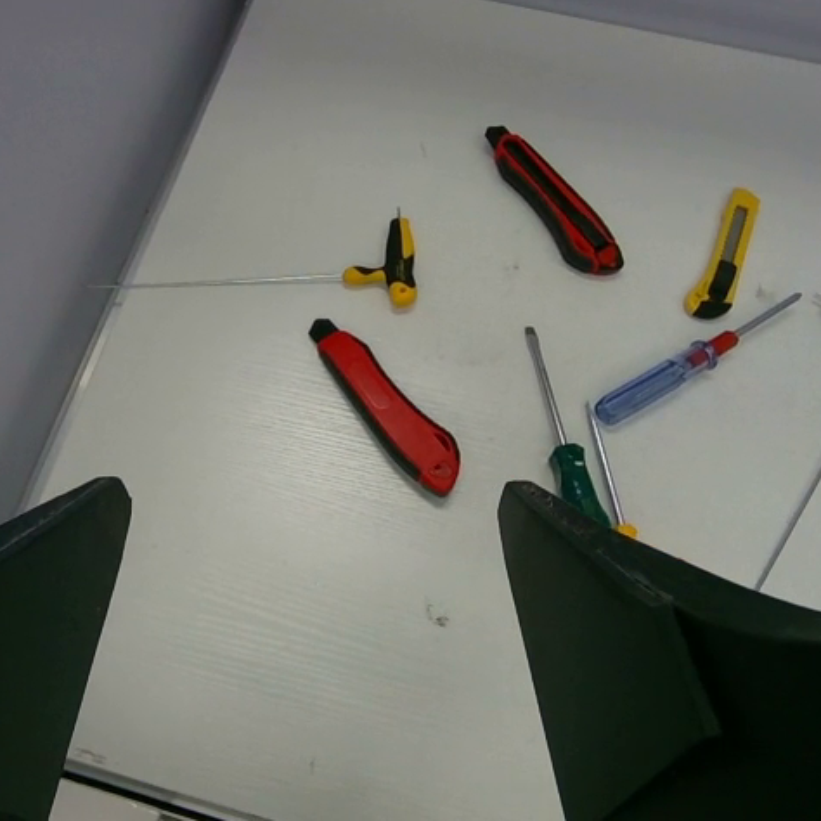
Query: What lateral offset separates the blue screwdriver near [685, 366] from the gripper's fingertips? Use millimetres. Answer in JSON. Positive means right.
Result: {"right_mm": 251}
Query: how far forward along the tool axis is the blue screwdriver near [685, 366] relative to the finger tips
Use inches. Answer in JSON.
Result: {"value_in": 10}
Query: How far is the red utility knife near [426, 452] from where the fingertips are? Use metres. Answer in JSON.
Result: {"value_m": 0.31}
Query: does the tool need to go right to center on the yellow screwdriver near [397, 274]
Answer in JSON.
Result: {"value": true}
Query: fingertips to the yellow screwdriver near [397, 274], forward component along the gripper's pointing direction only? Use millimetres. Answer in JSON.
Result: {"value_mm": 323}
